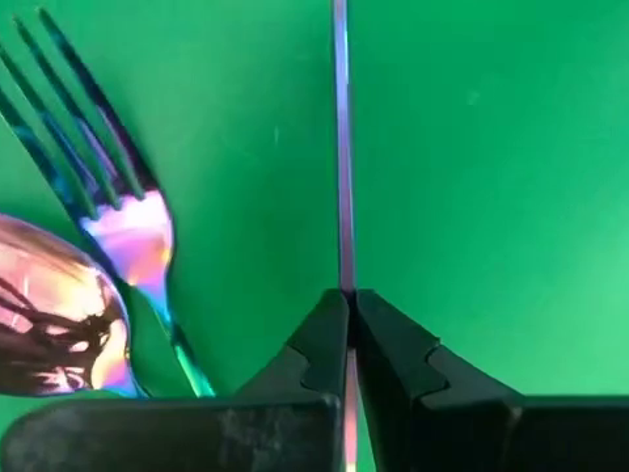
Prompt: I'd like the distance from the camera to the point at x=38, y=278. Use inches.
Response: about 4.0 in

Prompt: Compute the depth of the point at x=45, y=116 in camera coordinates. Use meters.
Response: about 0.109 m

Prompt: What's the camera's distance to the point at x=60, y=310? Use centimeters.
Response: about 10.5 cm

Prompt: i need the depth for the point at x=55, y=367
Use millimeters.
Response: about 108 mm

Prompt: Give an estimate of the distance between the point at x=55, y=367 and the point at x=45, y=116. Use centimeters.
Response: about 6.6 cm

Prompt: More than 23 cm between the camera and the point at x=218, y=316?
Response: no

